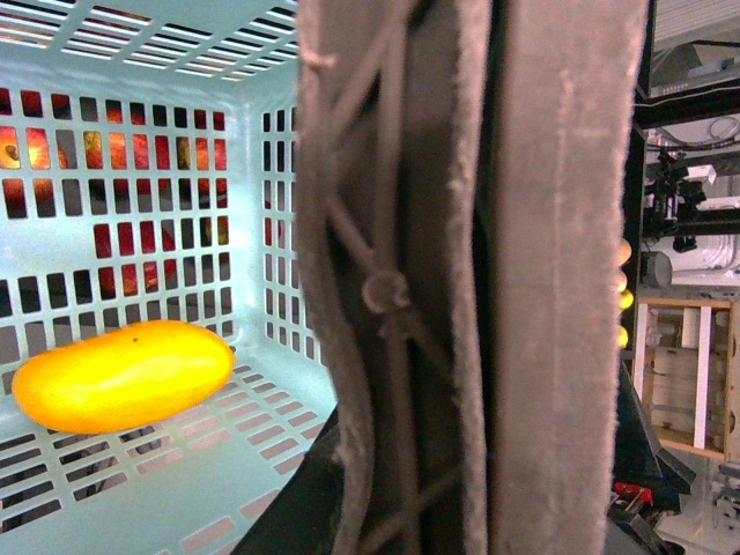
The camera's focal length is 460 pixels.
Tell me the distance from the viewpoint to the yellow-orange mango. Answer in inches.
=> 10
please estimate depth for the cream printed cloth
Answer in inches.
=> Not found.
